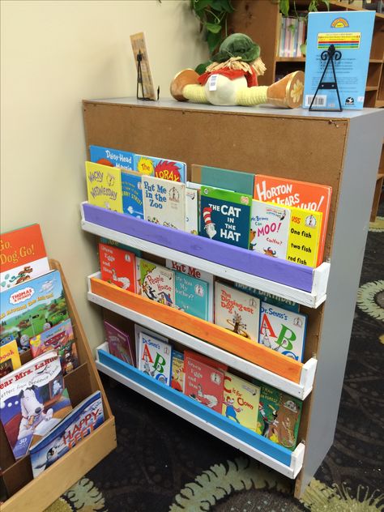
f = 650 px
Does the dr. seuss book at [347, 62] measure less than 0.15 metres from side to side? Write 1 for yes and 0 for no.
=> 0
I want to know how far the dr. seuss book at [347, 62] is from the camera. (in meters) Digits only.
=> 1.78
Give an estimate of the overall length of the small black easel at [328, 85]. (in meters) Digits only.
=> 0.18
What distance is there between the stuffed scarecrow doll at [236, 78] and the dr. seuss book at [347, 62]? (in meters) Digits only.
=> 0.35
